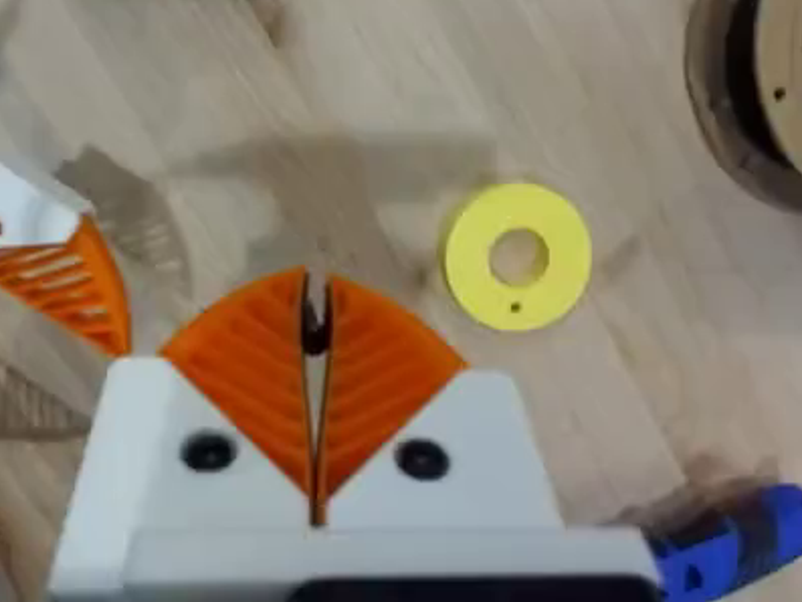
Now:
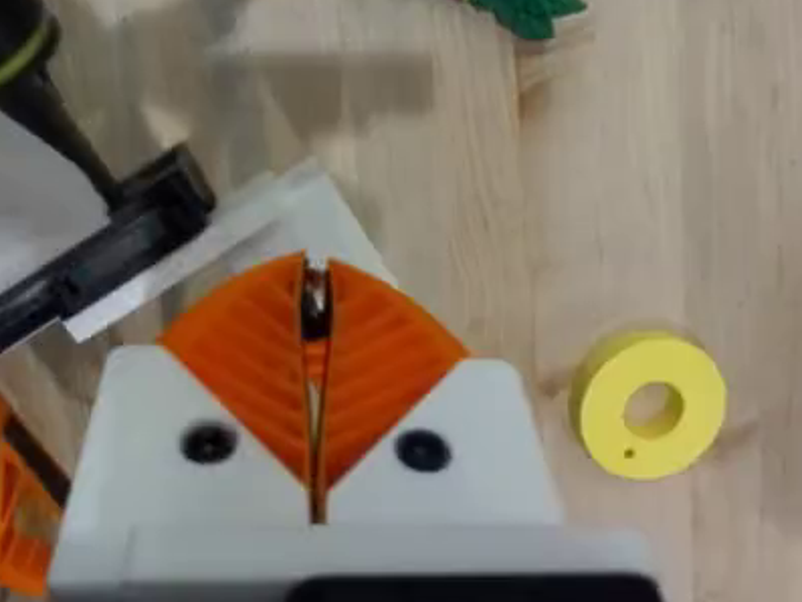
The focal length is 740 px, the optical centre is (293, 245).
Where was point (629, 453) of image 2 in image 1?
[515, 307]
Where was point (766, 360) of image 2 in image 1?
[615, 172]
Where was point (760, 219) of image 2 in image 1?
[542, 46]
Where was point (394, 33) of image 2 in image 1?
[134, 21]
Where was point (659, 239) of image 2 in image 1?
[455, 101]
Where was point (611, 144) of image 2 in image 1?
[369, 36]
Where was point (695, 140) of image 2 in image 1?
[445, 1]
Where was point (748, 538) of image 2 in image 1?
[685, 347]
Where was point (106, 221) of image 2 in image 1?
out of view
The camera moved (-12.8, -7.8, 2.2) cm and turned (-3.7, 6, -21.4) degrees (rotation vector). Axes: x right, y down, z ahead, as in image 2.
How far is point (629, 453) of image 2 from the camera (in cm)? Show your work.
In image 1: (515, 307)
Lens distortion: small
Without the rotation = (515, 307) rotated by (3.7, -6, 21.4) degrees = (406, 320)
Parallax in x = 406 - 629 = -223 px
Pixels from centre = 406 - 293 = 113 px
Depth = (focal length × move right - pixels from centre × move ahead) / parallax = (740 × (-12.8) - 113 × 2.2) / (-223) = (-9472 - 248.6) / (-223) = -9720.6 / (-223) = 43.6 cm
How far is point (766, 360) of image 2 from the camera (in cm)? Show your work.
In image 1: (615, 172)
Lens distortion: small
Without the rotation = (615, 172) rotated by (3.7, -6, 21.4) degrees = (542, 233)
Parallax in x = 542 - 766 = -224 px
Pixels from centre = 542 - 293 = 249 px
Depth = (focal length × move right - pixels from centre × move ahead) / parallax = (740 × (-12.8) - 249 × 2.2) / (-224) = (-9472 - 547.8) / (-224) = -10019.8 / (-224) = 44.7 cm
